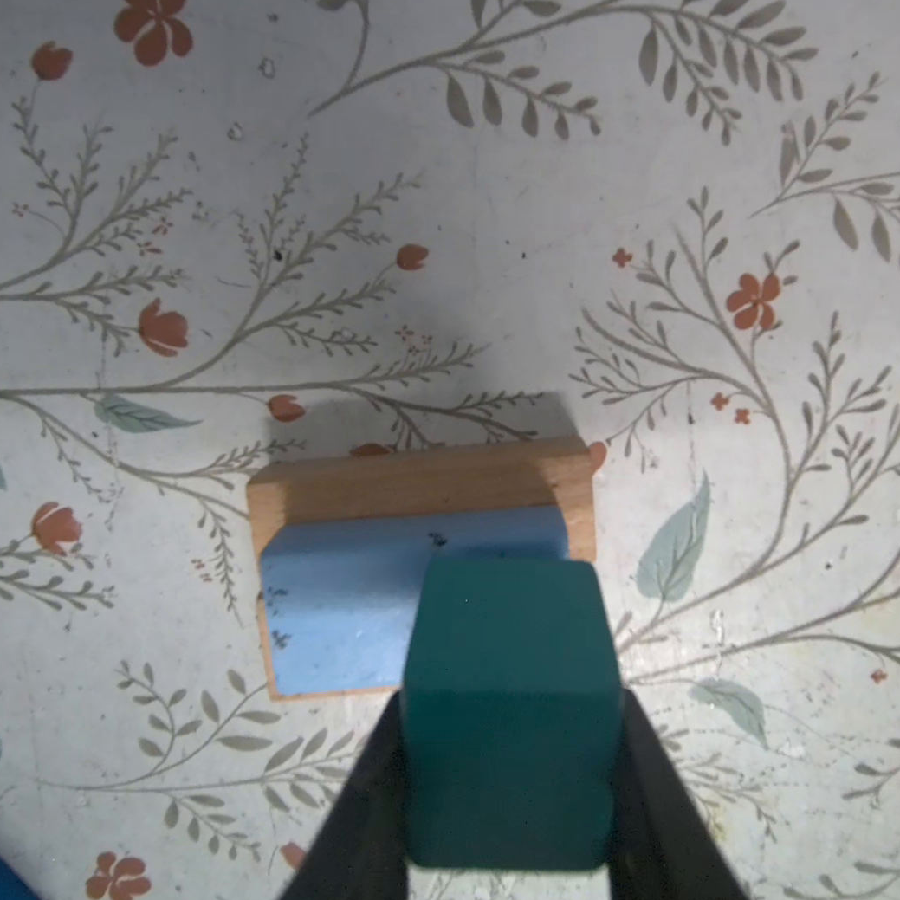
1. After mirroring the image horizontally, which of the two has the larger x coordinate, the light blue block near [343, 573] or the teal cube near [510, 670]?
The light blue block.
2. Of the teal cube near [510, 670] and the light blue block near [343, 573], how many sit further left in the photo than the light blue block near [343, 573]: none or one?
None.
